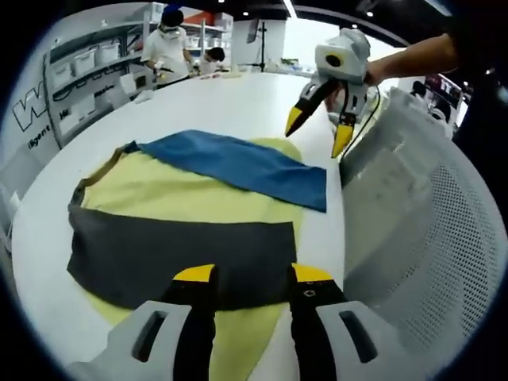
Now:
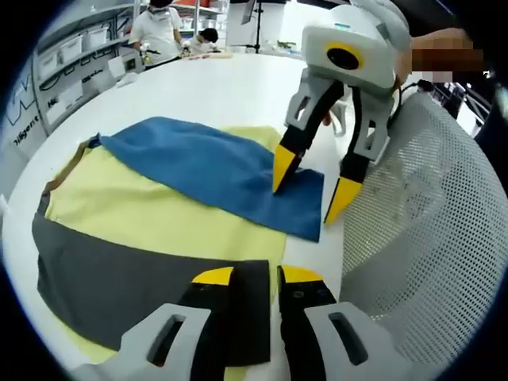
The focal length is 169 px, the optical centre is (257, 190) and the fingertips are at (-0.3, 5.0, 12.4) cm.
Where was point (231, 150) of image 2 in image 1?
[258, 154]
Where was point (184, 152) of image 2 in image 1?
[222, 155]
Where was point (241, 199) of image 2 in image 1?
[269, 185]
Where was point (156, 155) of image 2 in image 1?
[198, 157]
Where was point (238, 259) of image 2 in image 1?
[271, 222]
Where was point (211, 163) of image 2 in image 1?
[244, 163]
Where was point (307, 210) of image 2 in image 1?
[316, 192]
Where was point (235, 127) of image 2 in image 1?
[257, 138]
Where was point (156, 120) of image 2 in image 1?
[191, 132]
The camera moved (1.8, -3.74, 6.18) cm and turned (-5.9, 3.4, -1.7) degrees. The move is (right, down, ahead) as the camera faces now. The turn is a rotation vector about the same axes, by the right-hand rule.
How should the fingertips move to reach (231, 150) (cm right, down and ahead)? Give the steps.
Same point in image 1: (258, 154)
Lens distortion: too large to triangulate
Depth by eye ~ 19.4 cm
Right of the camera ~ -3.1 cm
Down from the camera ~ -4.7 cm
From the fingertips = (right, down, depth) - fingertips = (-3.1, -4.7, 19.4) - (-0.3, 5.0, 12.4) = (-2.8, -9.7, 7.0) cm
Is that point where the fingertips would close? no
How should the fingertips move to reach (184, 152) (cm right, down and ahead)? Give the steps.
Same point in image 1: (222, 155)
Lens distortion: too large to triangulate
Depth by eye ~ 18.3 cm
Right of the camera ~ -8.6 cm
Down from the camera ~ -4.5 cm
From the fingertips = (right, down, depth) - fingertips = (-8.6, -4.5, 18.3) - (-0.3, 5.0, 12.4) = (-8.3, -9.5, 5.9) cm
Is that point where the fingertips would close? no
